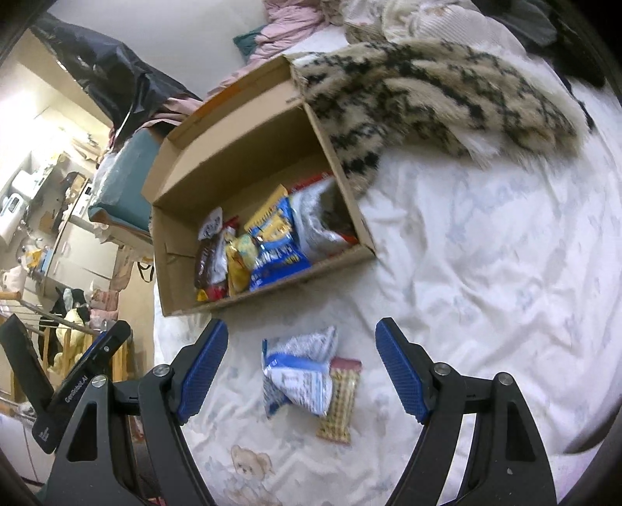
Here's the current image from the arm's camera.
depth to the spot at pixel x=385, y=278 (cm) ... 25.4
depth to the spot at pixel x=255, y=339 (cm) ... 30.8
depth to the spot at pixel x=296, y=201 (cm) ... 25.9
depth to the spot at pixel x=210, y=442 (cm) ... 26.6
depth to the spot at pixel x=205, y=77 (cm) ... 113.3
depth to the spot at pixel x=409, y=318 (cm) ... 21.8
